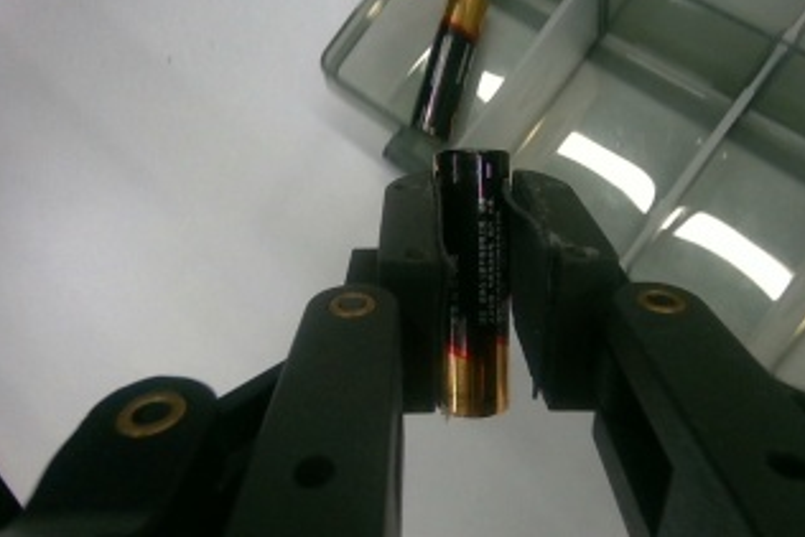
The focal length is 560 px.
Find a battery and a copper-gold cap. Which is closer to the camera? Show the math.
Battery: pixel (467, 171), depth ≈ 9.1 cm
Copper-gold cap: pixel (467, 3), depth ≈ 17.5 cm
Compare the depths: 9.1 < 17.5
Closer: battery
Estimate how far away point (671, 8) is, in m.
0.137
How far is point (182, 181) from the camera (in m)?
0.210
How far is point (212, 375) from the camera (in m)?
0.193
